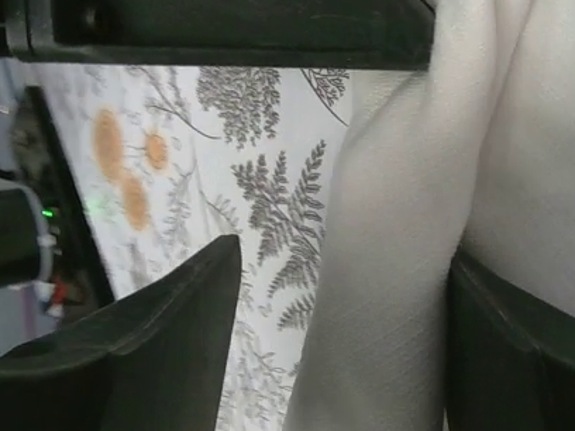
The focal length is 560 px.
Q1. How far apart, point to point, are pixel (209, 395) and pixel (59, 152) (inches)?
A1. ~11.6 in

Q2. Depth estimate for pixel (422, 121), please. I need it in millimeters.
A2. ~118 mm

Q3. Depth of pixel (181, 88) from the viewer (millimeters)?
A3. ~243 mm

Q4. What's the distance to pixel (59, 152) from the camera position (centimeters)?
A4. ~37.3 cm

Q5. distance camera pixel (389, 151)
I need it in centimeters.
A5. ~12.0 cm

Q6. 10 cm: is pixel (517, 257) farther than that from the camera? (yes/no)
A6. yes

